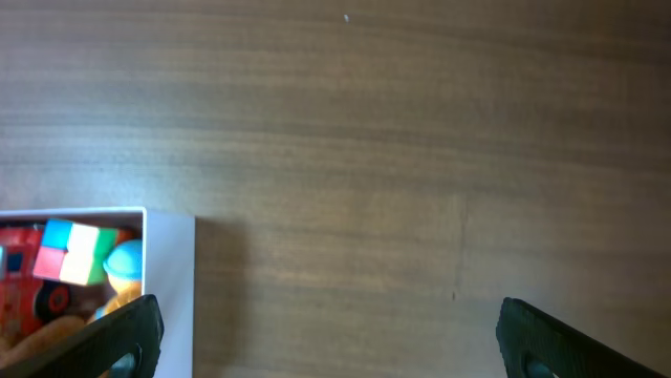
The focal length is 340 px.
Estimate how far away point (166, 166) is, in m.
0.36
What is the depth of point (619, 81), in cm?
36.2
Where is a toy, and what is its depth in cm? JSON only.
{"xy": [78, 245], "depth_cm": 29.3}
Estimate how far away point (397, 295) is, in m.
0.33
